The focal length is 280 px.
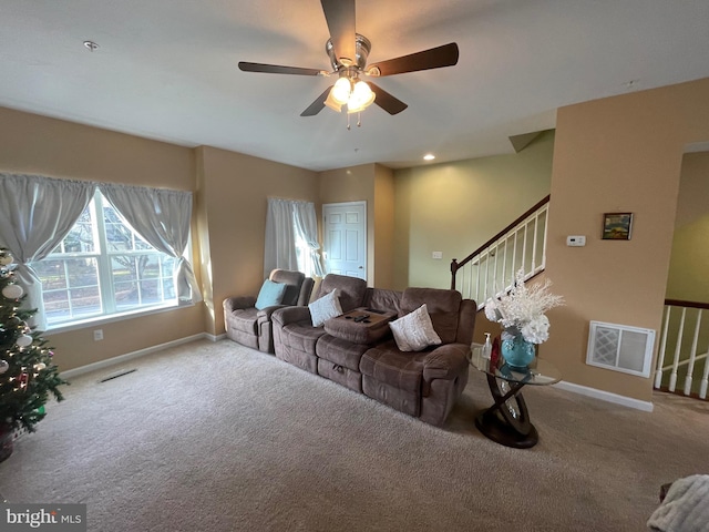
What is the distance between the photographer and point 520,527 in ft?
4.91

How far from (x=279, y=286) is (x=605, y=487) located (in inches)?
141

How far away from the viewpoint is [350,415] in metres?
2.42

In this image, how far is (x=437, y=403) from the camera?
2225mm

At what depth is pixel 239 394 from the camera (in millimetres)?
2730

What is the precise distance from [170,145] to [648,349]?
5.63 meters

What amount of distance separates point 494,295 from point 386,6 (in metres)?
3.16

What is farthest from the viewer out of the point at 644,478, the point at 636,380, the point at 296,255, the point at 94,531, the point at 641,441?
the point at 296,255

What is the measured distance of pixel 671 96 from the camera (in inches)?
88.5

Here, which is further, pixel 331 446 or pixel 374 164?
pixel 374 164

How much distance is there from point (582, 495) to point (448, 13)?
2.88 m

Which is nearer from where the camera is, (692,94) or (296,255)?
(692,94)

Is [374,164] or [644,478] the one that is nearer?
[644,478]

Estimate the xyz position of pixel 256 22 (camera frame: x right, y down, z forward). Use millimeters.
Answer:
(-559, -1385, 1590)

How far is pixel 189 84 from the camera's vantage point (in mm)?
2230

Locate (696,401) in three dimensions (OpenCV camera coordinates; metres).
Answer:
(3.20, 1.27, 2.61)

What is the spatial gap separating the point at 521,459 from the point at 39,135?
5.06 m

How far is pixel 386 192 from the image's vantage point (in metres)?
5.01

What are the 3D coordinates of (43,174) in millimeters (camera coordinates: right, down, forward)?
(-3095, -910, 2779)

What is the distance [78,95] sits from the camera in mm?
2393

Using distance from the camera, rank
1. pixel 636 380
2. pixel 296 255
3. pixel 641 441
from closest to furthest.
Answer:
pixel 641 441, pixel 636 380, pixel 296 255

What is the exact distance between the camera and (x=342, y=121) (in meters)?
3.01

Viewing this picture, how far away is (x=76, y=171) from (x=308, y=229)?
10.2 ft
